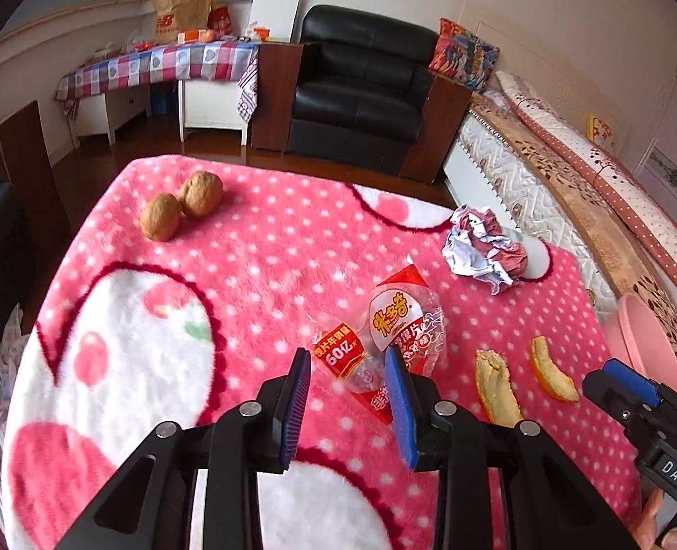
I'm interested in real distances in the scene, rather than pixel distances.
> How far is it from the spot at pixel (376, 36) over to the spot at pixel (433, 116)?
674 mm
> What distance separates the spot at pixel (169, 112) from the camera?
1455 mm
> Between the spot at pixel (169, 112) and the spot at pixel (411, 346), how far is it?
2096 mm
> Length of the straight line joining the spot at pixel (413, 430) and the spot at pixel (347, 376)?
65 mm
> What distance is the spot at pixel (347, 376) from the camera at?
134 mm
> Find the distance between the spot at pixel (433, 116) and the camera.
1060 mm
